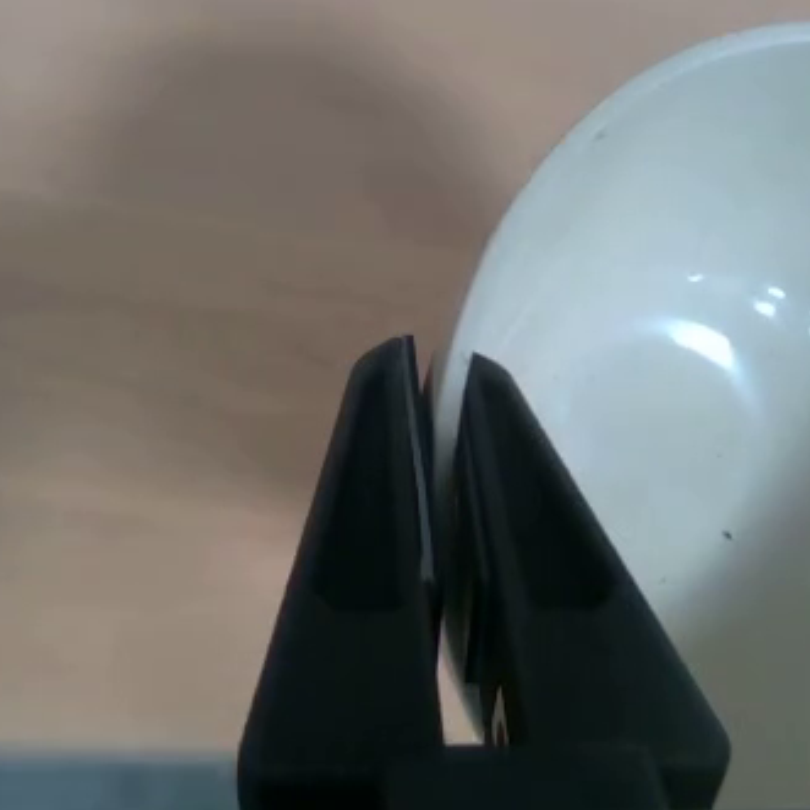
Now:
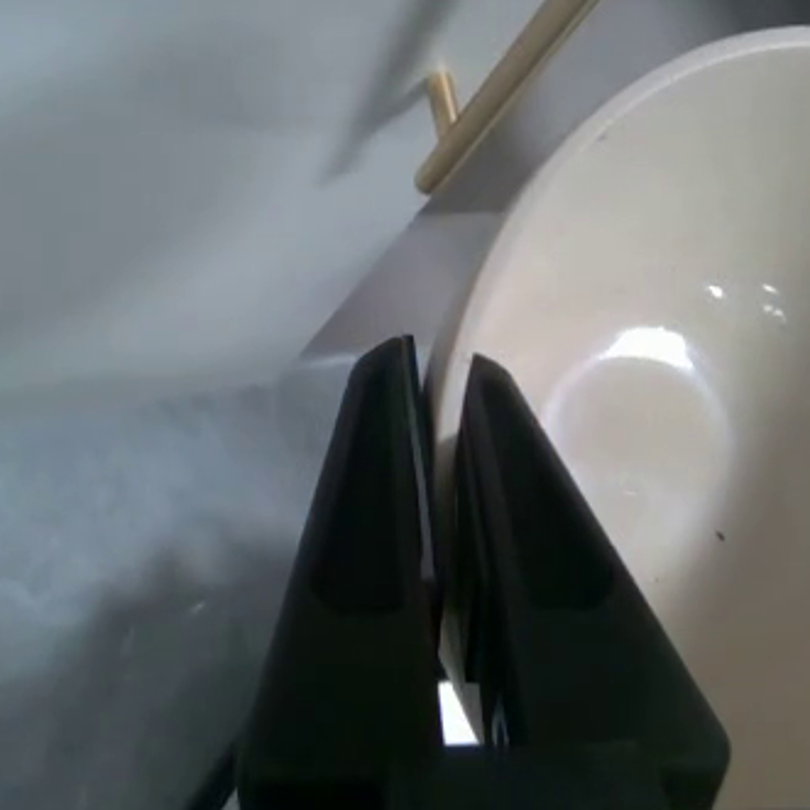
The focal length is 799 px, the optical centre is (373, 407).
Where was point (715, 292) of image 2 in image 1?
moved
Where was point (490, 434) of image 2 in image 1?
on the gripper
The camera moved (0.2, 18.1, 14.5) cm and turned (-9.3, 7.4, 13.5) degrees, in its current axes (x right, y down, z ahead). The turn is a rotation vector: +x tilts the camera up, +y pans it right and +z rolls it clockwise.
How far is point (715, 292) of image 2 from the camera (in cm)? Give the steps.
Same point in image 1: it moved, so can't triangulate
Depth by eye: about 17.1 cm
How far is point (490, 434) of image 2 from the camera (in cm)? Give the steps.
Same point in image 1: it moves with the camera, so can't triangulate
Depth by eye: about 9.9 cm
